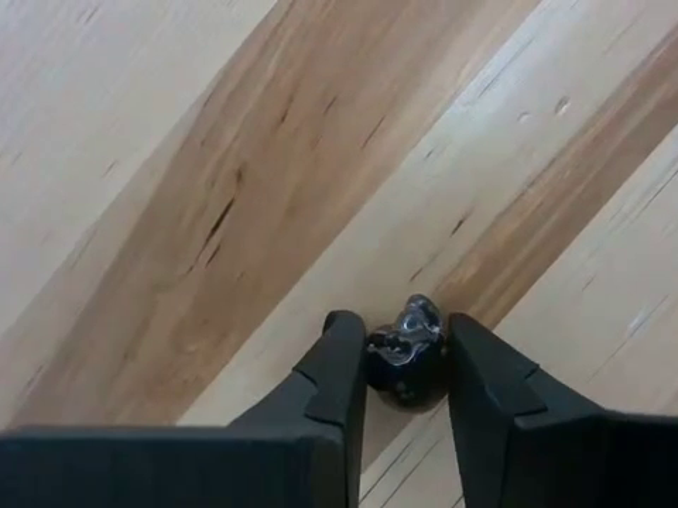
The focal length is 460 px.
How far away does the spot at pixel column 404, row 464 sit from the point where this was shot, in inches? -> 4.1in
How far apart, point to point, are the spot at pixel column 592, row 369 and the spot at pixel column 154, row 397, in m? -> 0.098m
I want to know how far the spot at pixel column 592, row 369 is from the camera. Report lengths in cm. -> 10.1cm
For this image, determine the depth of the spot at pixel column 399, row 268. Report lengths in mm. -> 97mm
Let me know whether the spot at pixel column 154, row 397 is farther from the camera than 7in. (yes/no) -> No
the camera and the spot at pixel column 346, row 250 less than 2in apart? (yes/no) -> No
